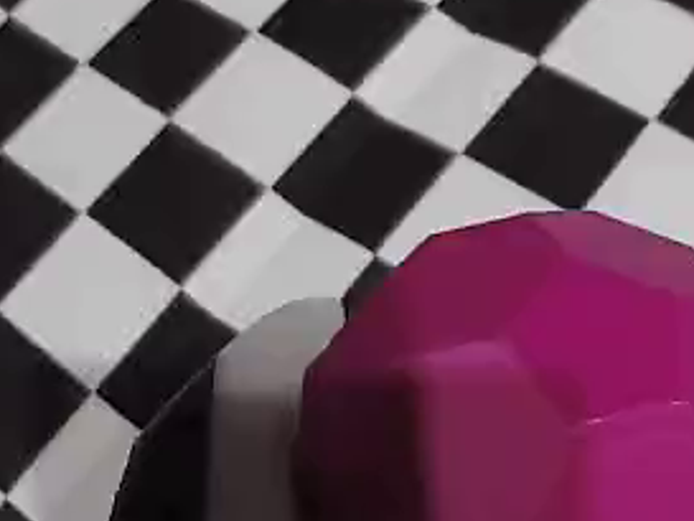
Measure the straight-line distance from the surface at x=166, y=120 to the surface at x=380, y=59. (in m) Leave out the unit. 0.034
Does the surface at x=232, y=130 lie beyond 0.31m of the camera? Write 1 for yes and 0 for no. 0
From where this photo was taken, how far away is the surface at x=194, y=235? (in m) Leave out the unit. 0.200
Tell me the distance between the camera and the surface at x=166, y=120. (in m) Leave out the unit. 0.211
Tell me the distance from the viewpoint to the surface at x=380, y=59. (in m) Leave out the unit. 0.211
